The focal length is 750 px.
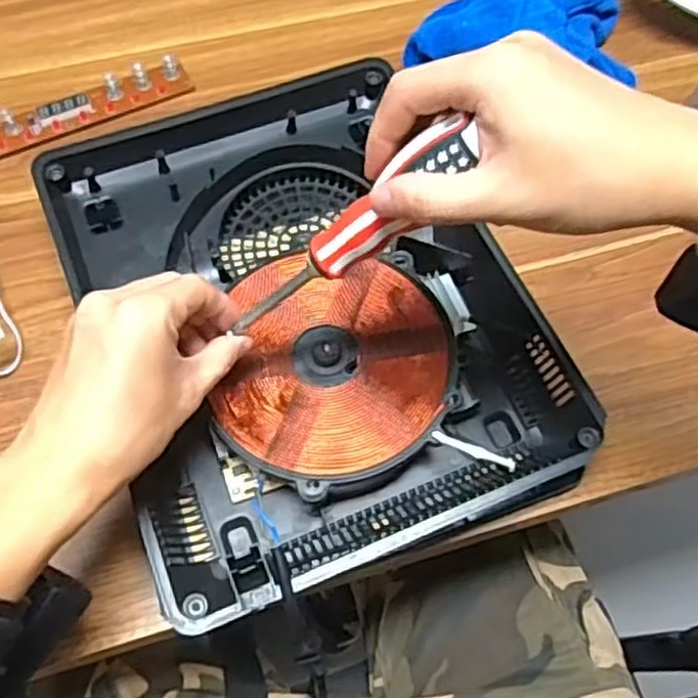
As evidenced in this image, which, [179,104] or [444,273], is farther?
[179,104]

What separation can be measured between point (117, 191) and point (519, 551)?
0.435 m

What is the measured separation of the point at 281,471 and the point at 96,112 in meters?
0.352

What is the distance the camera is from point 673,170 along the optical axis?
0.280m

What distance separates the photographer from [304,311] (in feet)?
1.561

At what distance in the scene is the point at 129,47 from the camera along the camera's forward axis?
25.45 inches

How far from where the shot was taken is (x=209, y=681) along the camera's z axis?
23.01 inches

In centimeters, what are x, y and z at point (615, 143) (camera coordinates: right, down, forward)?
(10.1, -7.8, 28.3)

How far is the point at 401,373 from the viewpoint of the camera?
45.8cm

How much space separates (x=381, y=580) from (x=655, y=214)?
0.482 meters

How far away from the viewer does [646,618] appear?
1.044m

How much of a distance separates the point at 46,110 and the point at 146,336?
1.117 feet

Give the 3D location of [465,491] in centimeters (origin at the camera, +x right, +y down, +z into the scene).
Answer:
(7.1, 8.8, 45.9)

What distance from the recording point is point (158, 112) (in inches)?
24.22

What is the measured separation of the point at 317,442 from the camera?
0.438 m

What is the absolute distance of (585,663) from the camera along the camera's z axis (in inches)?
22.58

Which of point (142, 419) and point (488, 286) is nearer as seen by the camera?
point (142, 419)

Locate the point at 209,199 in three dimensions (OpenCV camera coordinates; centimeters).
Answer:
(-9.8, -10.5, 52.4)

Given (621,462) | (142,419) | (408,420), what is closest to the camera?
(142,419)

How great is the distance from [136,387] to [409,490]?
191mm

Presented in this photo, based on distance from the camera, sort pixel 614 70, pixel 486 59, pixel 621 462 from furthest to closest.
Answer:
pixel 614 70 > pixel 621 462 > pixel 486 59

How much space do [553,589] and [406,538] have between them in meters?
0.273

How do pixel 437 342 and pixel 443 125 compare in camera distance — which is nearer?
pixel 443 125
